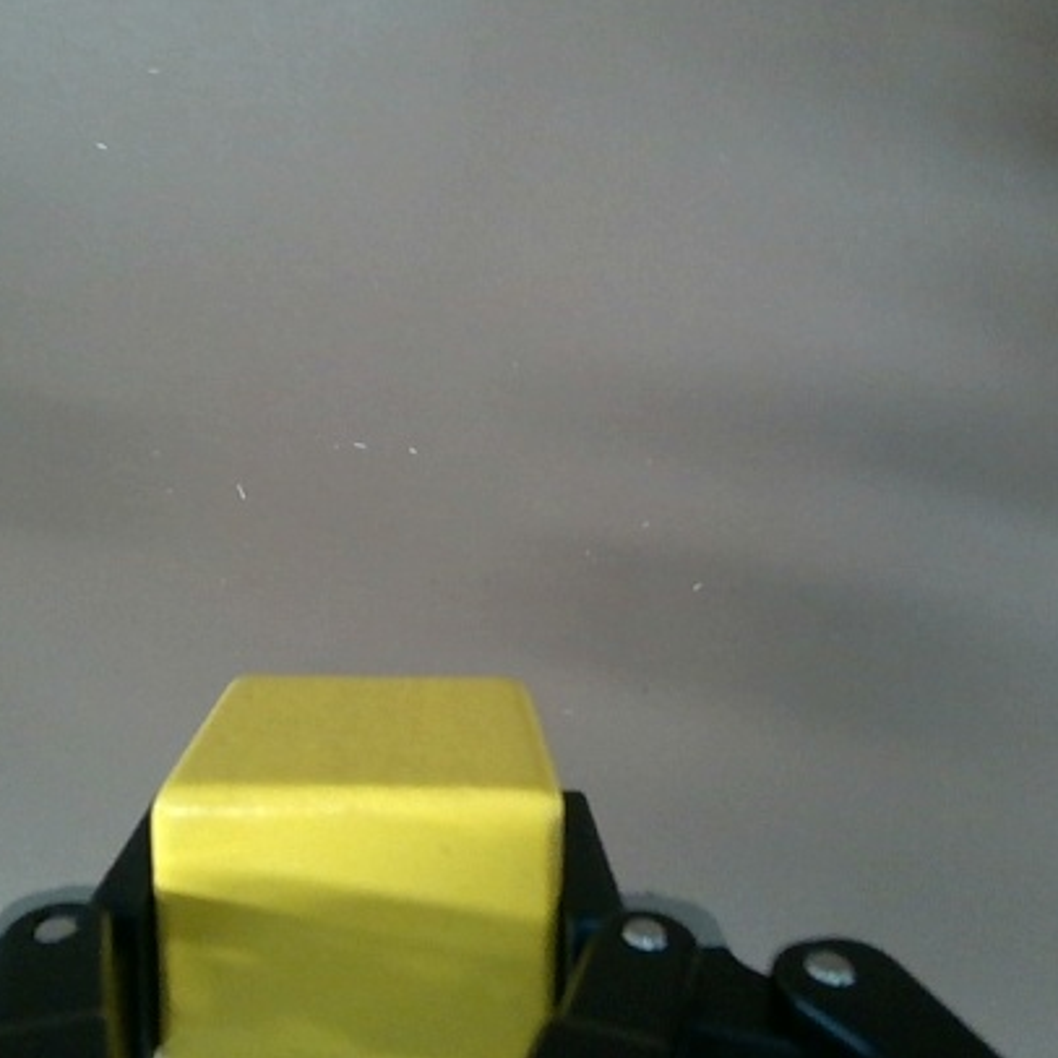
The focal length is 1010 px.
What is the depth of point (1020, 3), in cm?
35.0
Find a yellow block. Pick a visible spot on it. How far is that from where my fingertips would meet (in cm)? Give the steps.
Where the fingertips would meet: pixel (380, 845), depth ≈ 16.4 cm
Yellow block: pixel (355, 832), depth ≈ 12.8 cm
Forward = object depth − fingertip depth = 12.8 − 16.4 = -3.6 cm
Right of the fingertips ≈ -0.1 cm
Down from the fingertips ≈ -1.5 cm
Total distance = √(forward² + right² + down²) = √((-3.6)² + (-0.1)² + (-1.5)²) = 3.9 cm
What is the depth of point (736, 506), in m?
0.41
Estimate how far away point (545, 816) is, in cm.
13.0
